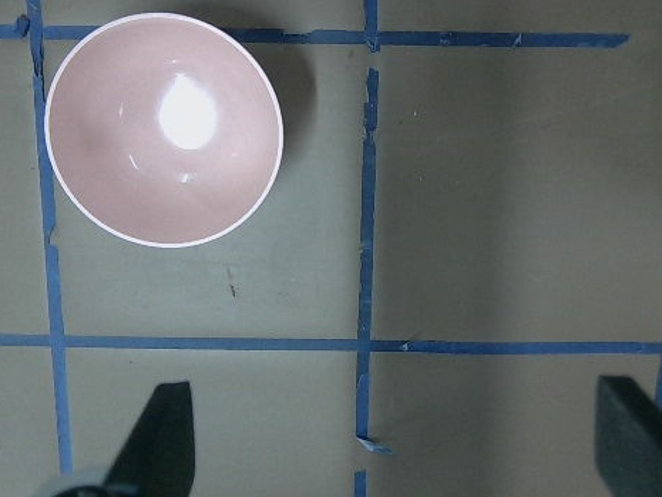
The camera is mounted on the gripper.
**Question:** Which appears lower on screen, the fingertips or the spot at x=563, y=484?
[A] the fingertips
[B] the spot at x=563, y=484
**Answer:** B

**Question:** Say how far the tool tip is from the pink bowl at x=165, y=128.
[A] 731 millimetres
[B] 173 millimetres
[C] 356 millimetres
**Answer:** C

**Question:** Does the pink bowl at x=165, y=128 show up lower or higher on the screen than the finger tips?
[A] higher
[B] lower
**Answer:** A

